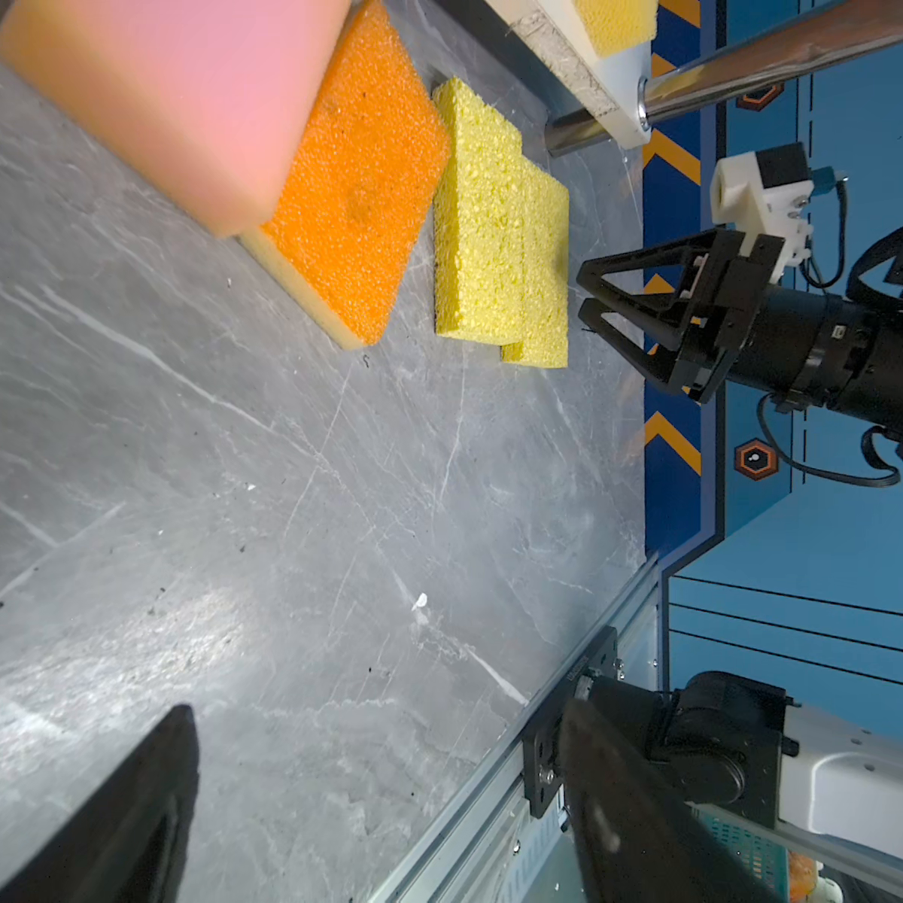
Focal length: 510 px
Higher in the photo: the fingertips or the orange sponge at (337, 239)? The orange sponge at (337, 239)
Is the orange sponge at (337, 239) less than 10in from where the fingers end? Yep
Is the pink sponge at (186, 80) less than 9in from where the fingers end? Yep
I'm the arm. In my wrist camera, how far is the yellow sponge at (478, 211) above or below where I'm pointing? Up 2.7in
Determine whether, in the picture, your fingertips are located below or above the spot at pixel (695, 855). Above
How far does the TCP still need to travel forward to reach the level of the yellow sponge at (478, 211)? 9.4in
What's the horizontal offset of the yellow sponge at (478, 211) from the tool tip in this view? Right 2.2in
